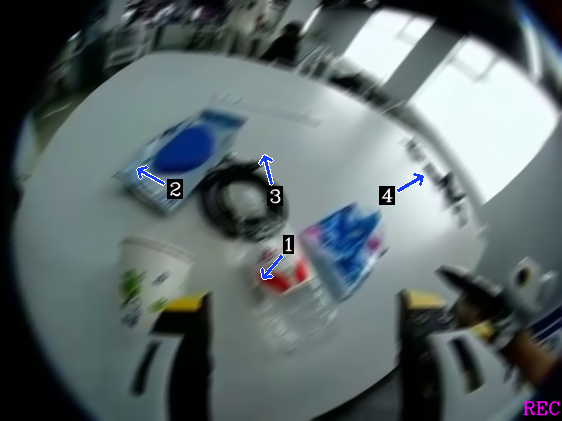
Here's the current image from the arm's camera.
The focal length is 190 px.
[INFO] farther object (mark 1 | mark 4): Mark 4
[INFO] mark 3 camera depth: 0.32 m
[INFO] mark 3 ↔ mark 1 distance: 0.22 m
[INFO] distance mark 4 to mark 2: 0.94 m
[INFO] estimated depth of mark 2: 0.20 m
